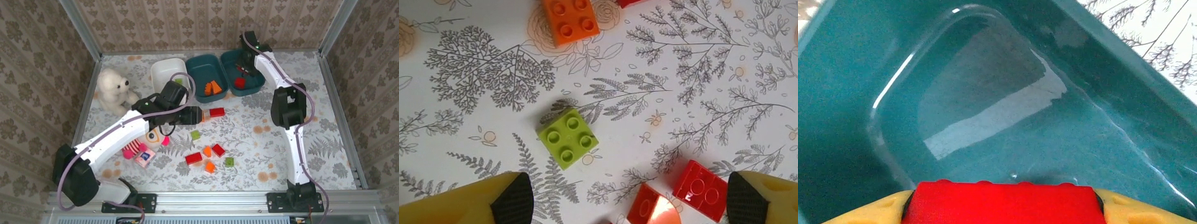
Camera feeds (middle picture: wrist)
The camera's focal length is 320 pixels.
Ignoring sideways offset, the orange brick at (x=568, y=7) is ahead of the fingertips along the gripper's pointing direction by 154 millimetres.
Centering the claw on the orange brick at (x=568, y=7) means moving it 42 millimetres to the left and 12 millimetres up.
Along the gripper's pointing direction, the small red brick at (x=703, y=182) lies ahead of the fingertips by 120 millimetres.
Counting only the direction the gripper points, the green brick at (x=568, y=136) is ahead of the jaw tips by 111 millimetres.
